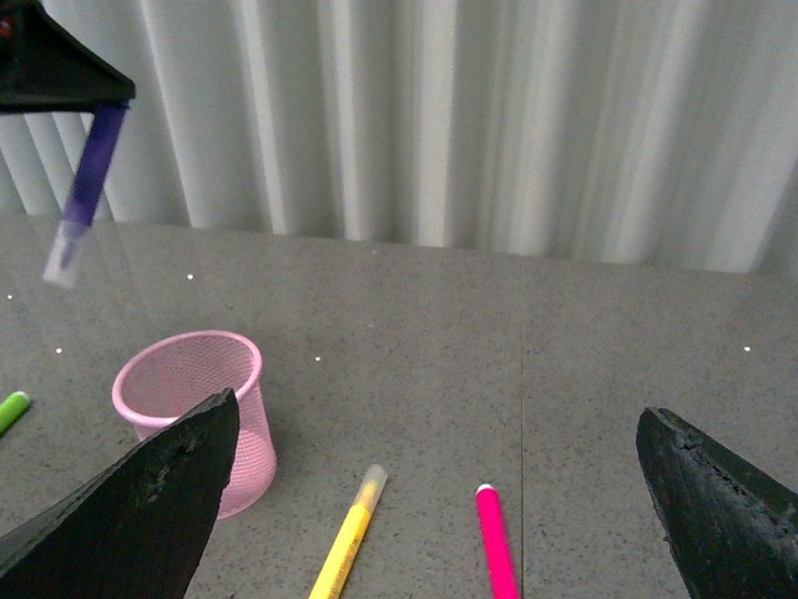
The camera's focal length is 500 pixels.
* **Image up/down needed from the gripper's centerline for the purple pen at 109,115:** up
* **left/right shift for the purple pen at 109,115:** 6 inches left
